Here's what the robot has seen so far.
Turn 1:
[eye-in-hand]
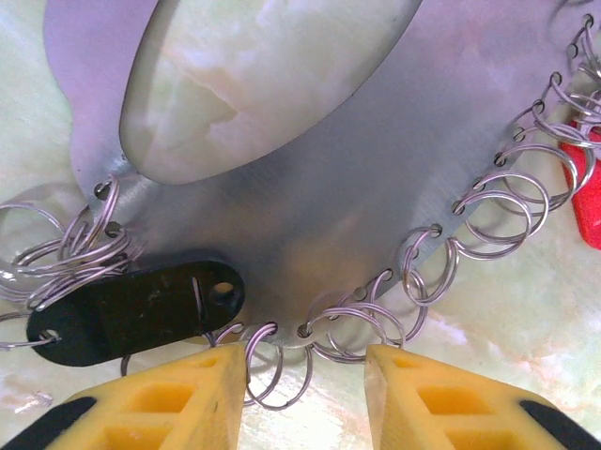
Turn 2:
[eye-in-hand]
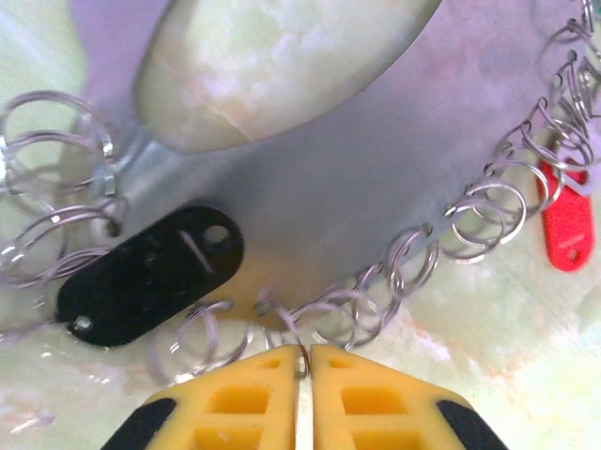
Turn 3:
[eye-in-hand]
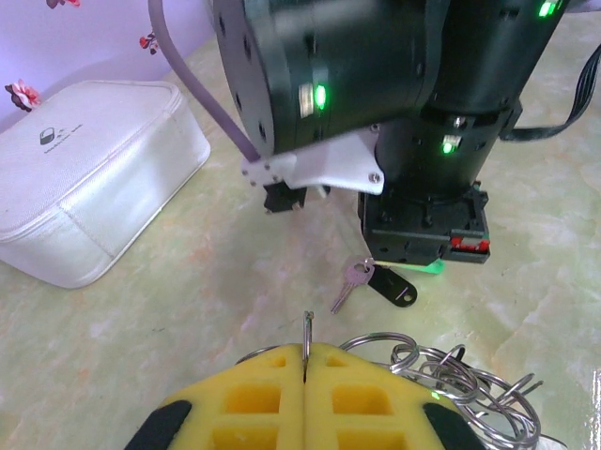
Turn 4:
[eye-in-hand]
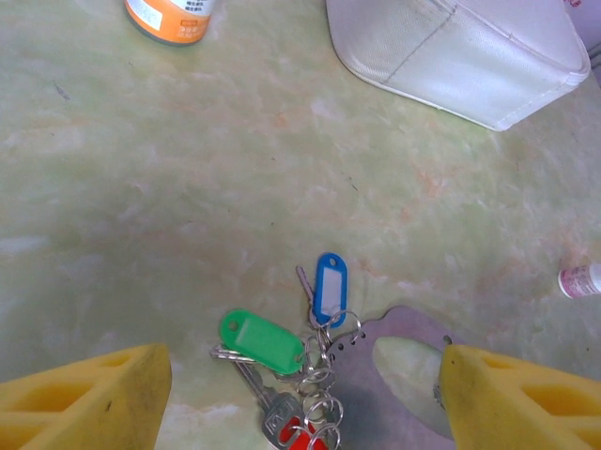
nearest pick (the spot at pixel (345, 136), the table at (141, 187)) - The table at (141, 187).
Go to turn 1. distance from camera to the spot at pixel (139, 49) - 9.0 centimetres.
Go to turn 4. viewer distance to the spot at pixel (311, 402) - 20.3 centimetres.
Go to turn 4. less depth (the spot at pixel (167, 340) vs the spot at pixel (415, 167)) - The spot at pixel (167, 340).
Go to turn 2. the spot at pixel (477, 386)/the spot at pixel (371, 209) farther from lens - The spot at pixel (477, 386).
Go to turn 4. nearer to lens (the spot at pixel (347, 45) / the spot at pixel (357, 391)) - The spot at pixel (357, 391).
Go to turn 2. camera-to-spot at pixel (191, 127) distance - 9.7 centimetres.
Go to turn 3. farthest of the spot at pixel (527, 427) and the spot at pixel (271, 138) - The spot at pixel (527, 427).
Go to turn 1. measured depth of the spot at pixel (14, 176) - 8.9 centimetres.
